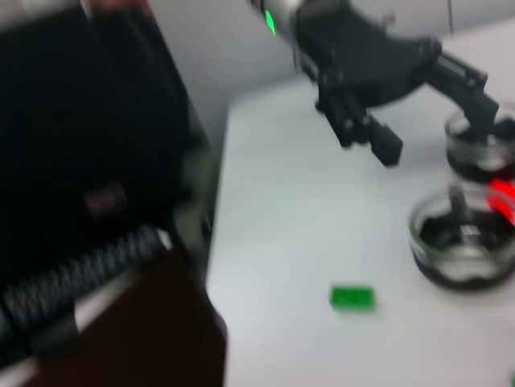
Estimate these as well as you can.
**Depth to the green block seen at [353, 297], please.
a: 9 in
b: 5 in
c: 24 in
d: 15 in**
d

